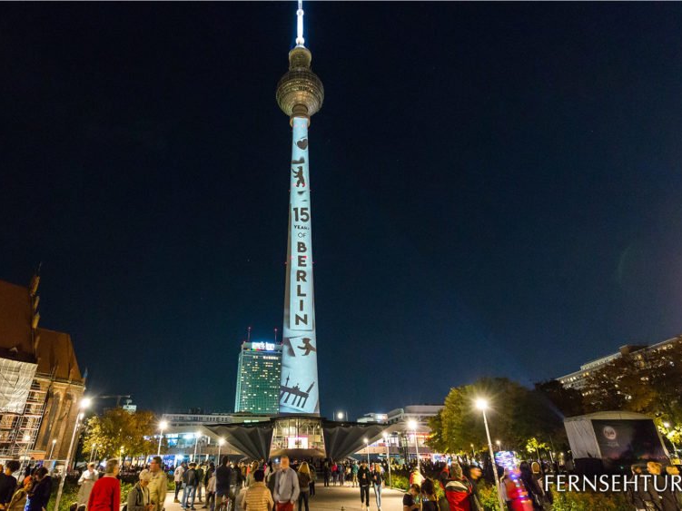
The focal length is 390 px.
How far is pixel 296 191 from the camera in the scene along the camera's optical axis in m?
56.9

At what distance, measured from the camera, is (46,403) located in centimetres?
4724

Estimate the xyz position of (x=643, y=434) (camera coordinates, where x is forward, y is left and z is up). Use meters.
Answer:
(22.56, -15.90, -9.47)

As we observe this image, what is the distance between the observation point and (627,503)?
12.1 metres

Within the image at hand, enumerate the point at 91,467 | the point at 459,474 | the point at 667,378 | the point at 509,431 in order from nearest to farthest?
the point at 459,474 → the point at 91,467 → the point at 667,378 → the point at 509,431

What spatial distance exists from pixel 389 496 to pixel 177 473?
11688 millimetres

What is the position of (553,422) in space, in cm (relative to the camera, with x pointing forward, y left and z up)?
(4532, -2283, -1814)

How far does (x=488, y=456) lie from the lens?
152ft

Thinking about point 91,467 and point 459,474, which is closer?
point 459,474

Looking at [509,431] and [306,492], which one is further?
[509,431]

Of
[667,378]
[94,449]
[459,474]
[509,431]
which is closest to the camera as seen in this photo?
[459,474]

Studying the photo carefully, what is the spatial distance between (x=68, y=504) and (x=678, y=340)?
146 feet

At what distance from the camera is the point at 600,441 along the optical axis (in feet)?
72.7

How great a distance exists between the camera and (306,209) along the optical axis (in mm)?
56048

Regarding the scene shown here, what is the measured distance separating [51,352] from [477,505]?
202 feet

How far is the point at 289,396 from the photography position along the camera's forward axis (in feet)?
153

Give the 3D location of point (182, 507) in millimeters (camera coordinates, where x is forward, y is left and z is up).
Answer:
(16384, 6890, -10844)

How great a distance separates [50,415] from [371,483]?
47982mm

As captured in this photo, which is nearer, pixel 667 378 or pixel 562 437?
pixel 667 378

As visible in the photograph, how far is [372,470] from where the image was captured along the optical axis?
19.6m

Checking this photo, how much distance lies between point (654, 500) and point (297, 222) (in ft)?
154

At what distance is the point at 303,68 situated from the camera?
6739cm

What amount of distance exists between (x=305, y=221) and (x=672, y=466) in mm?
46821
